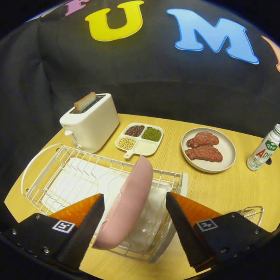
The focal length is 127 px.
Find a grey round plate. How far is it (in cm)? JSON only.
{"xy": [227, 157], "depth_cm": 34.4}
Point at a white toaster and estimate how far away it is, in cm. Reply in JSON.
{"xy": [90, 122], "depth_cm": 38.3}
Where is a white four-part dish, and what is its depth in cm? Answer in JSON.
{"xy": [144, 148], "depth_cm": 42.4}
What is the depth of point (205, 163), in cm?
34.8
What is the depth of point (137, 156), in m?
0.41
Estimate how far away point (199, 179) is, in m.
0.32
